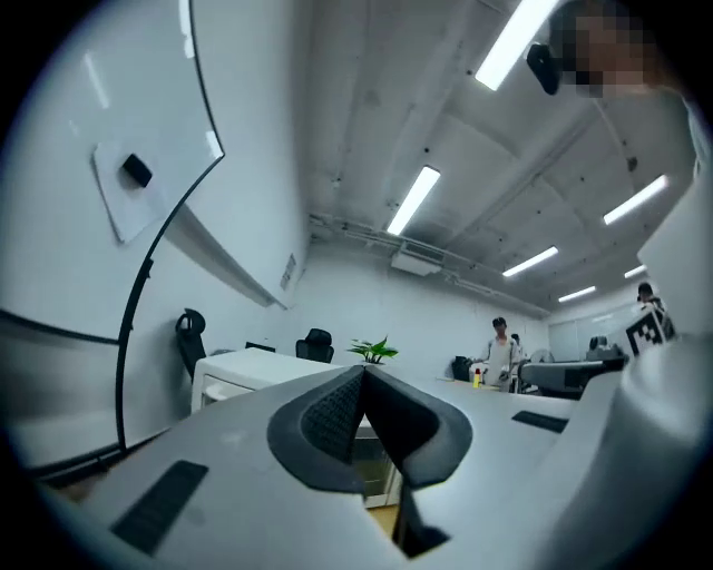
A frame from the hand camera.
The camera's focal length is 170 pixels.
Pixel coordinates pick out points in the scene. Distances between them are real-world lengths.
Point x=338, y=161 and point x=256, y=337 sit about 239 cm from each other.
The estimated depth of point x=338, y=161 from the camera is 164 cm.
The image puts point x=314, y=310 at a depth of 296 cm.
